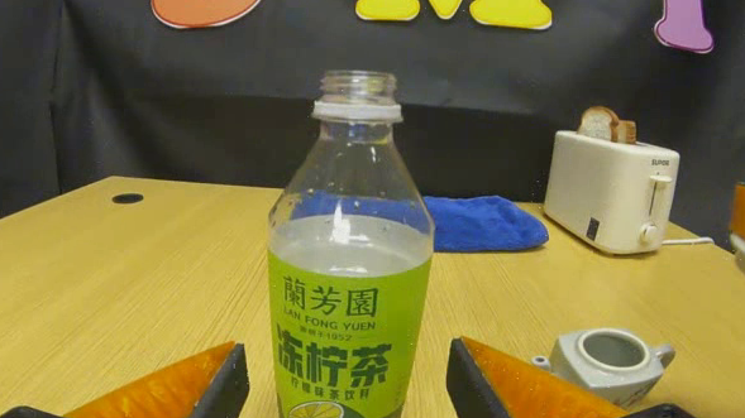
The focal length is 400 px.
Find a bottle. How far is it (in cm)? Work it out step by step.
Location: (349, 219)
Edge pixels: (270, 271), (428, 276)
Span in the image = √((428 - 270)² + (276 - 271)²) = 158 px
Actual span ≈ 5.2 cm
Distance = focal length × actual span / span in the image = 400 × 5.2 / 158 = 13.2 cm
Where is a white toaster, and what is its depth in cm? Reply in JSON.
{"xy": [607, 200], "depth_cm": 41.2}
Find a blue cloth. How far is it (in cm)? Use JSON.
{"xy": [483, 225], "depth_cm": 47.3}
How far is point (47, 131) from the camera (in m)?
0.684
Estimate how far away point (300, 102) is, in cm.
64.4
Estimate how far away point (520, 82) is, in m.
0.573
